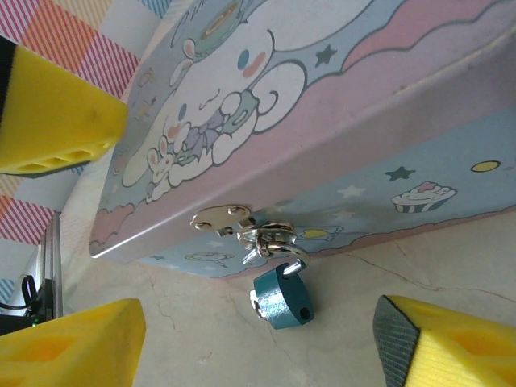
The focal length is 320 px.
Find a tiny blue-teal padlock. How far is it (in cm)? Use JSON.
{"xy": [280, 298], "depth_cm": 12.5}
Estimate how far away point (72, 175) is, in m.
0.62
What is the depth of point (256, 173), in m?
0.08
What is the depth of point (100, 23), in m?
0.56
